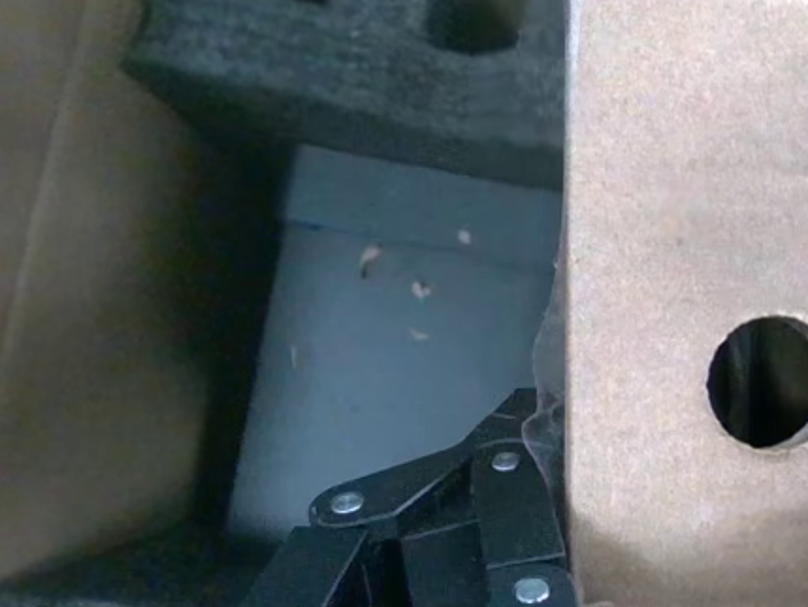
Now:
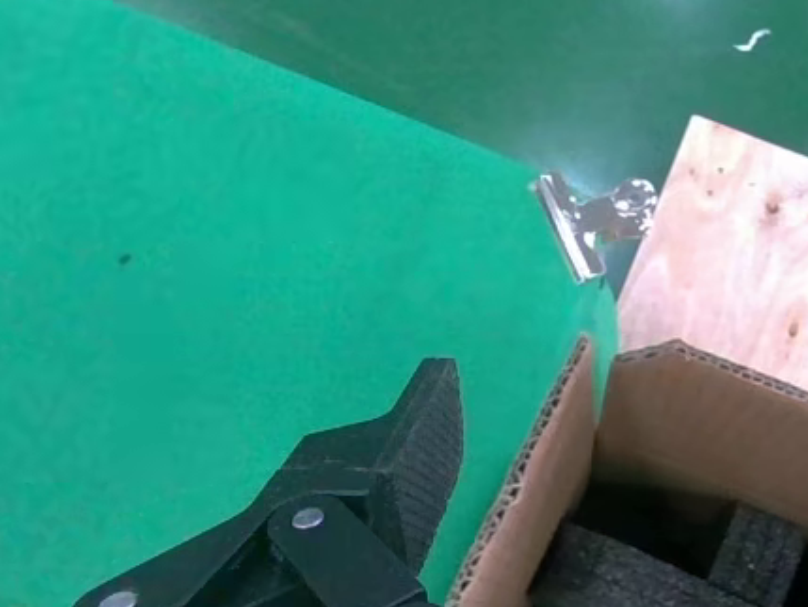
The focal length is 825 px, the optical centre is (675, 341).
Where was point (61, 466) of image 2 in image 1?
out of view
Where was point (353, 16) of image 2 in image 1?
out of view
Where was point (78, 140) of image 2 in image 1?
out of view
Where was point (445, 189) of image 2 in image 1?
out of view
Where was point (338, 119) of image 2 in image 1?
out of view
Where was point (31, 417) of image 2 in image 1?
out of view
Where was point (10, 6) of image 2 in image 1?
out of view
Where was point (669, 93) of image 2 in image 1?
out of view
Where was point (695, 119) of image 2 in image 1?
out of view
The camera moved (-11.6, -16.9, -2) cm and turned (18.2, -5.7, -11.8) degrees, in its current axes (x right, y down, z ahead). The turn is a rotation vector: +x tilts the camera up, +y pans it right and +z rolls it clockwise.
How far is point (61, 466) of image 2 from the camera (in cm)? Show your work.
Same point in image 1: out of view, so can't triangulate
Estimated depth ~ 45.7 cm
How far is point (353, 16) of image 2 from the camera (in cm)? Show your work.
Same point in image 1: out of view, so can't triangulate
Estimated depth ~ 55.1 cm
